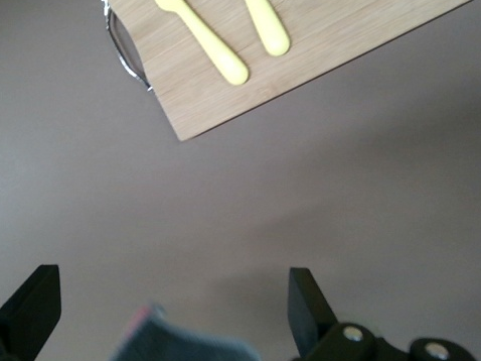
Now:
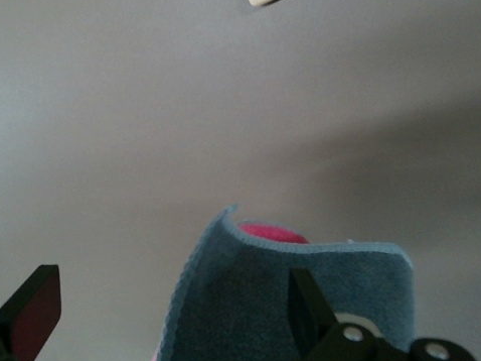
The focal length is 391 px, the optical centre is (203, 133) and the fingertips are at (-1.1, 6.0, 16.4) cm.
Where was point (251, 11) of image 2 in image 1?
[180, 143]
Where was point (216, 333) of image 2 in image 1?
out of view
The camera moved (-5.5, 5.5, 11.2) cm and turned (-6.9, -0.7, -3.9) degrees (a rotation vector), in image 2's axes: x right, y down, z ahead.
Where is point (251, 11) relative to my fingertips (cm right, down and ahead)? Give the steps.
In image 1: (180, 143)
Lens distortion: small
With the camera's turn undone = (180, 143) rotated by (6.9, 0.7, 3.9) degrees = (186, 94)
Disparity in y = 94 - 11 = 83 px
Pixels from centre = 94 - 133 = -39 px
Depth = (focal length · move down - pixels from centre · move ahead) / disparity = (391 · 5.5 - (-39) · 11.2) / 83 = (2150.5 - (-436.8)) / 83 = 2587.3 / 83 = 31.2 cm
Right of the camera = (x - centre x) · depth / focal length = (251 - 203) · 31.2 / 391 = 3.8 cm
Down from the camera = (y - centre y) · depth / focal length = (11 - 133) · 31.2 / 391 = -9.7 cm
Offset = (right, down, depth) - fingertips = (3.8, -9.7, 31.2) - (-1.1, 6.0, 16.4) = (4.9, -15.7, 14.8) cm
Is that point where the fingertips would close? no
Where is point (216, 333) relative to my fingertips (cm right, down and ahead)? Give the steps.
In image 1: out of view, so can't triangulate
Depth by eye ≈ 16.9 cm
Right of the camera = (x - centre x) · depth / focal length = (216 - 203) · 16.9 / 391 = 0.6 cm
Down from the camera = (y - centre y) · depth / focal length = (333 - 133) · 16.9 / 391 = 8.6 cm
Offset = (right, down, depth) - fingertips = (0.6, 8.6, 16.9) - (-1.1, 6.0, 16.4) = (1.7, 2.6, 0.5) cm
Is that point where the fingertips would close? no
